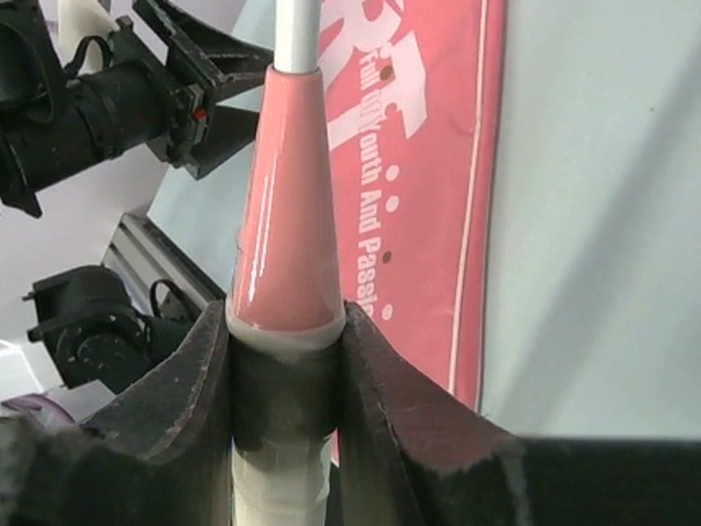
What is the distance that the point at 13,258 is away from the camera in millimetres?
731

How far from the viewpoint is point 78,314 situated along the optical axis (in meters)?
0.445

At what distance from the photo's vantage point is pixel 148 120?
415 millimetres

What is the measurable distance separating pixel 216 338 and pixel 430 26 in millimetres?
384

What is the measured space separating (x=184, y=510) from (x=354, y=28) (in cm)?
49.2

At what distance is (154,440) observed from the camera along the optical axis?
0.073 m

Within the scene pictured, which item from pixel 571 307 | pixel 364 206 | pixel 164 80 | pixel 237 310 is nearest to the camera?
pixel 237 310

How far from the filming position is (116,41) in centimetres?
41.9

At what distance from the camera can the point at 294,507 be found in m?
0.132

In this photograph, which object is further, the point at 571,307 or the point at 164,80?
the point at 164,80

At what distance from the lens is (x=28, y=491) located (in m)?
0.034

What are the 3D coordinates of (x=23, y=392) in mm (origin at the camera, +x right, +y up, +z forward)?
(-239, -95, 446)

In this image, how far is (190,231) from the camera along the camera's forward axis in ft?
2.133

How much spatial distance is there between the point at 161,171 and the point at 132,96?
0.403 metres

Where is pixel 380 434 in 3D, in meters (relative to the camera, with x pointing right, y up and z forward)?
(0.004, -0.021, 0.079)

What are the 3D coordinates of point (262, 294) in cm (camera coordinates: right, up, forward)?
(-1.5, -0.5, 10.9)

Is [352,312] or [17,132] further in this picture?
[17,132]

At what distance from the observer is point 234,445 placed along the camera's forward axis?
126mm

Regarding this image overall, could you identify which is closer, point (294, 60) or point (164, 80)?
point (294, 60)

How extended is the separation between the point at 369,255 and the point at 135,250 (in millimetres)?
400

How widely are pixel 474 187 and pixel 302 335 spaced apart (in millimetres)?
286

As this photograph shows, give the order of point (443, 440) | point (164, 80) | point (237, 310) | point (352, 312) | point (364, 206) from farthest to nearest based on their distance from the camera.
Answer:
point (364, 206) > point (164, 80) > point (352, 312) > point (237, 310) > point (443, 440)

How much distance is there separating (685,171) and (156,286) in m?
0.496
